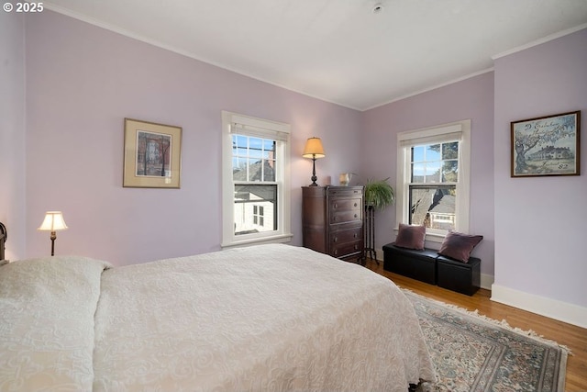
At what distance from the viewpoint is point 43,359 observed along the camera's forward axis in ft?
2.04

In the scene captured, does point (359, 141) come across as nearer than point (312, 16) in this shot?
No

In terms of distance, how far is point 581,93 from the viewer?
222cm

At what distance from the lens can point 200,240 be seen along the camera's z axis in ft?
9.00

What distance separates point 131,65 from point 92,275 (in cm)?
206

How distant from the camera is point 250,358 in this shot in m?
0.79

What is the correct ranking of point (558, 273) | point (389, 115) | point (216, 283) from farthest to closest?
1. point (389, 115)
2. point (558, 273)
3. point (216, 283)

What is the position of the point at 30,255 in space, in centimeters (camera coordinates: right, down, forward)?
(-214, 48, 195)

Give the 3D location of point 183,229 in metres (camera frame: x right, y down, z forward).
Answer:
(-1.21, 0.36, 2.64)

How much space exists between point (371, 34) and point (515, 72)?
167 cm

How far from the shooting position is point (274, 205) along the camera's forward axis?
3.50m

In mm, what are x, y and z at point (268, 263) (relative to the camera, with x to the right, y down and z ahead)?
(-182, 489, 1727)

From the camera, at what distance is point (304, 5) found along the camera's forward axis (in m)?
1.94

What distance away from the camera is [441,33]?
2293 mm

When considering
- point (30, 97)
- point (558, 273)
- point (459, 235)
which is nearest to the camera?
point (30, 97)

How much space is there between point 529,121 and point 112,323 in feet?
12.2

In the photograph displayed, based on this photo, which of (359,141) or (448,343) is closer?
(448,343)

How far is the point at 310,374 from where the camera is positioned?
2.94 feet

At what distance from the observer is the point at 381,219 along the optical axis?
433 cm

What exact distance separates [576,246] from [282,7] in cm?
342

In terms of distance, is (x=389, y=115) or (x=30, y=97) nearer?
(x=30, y=97)

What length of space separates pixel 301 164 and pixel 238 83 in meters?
1.41

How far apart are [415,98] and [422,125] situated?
0.45 metres
